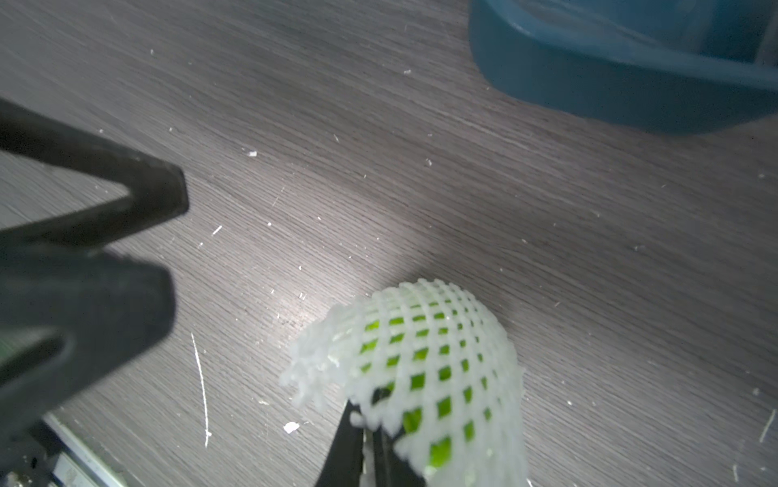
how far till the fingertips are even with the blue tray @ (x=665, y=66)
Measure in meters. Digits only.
0.036
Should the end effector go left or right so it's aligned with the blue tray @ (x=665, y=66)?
right
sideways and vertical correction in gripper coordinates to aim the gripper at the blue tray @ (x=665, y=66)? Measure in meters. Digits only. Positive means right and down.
(0.088, -0.096)
